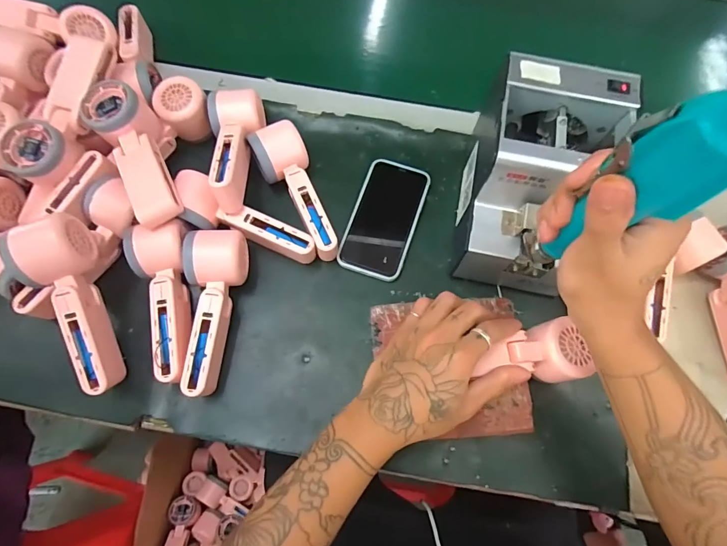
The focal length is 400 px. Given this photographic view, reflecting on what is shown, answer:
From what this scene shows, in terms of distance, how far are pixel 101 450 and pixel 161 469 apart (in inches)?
13.04

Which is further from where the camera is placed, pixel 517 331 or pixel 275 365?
pixel 275 365

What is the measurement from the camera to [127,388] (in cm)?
41.1

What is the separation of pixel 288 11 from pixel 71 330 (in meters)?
1.355

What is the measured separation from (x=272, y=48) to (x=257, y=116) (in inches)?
43.68

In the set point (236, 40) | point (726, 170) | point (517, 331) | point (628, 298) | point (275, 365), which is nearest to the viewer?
point (726, 170)

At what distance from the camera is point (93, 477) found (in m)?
0.893

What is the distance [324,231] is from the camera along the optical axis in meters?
0.431

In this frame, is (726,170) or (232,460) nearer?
(726,170)

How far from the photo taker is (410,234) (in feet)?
1.517

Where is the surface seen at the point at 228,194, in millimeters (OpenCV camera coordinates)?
(-137, -79, 410)

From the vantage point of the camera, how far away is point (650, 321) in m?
0.400

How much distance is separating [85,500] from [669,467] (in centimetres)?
133.0

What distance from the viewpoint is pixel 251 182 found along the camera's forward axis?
0.489 meters

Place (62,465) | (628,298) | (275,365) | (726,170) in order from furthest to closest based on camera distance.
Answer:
(62,465), (275,365), (628,298), (726,170)

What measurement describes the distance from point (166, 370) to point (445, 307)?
0.270m

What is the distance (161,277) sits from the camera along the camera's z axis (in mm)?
406

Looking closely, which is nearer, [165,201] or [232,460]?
[165,201]

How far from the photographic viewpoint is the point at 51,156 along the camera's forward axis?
1.335 feet

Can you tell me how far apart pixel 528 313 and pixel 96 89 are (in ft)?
1.696

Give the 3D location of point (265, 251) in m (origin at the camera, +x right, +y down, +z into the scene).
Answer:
(-0.113, -0.024, 0.463)

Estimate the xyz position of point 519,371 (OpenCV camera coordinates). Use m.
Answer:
(0.138, 0.087, 0.345)

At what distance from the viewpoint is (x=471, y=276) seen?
449mm
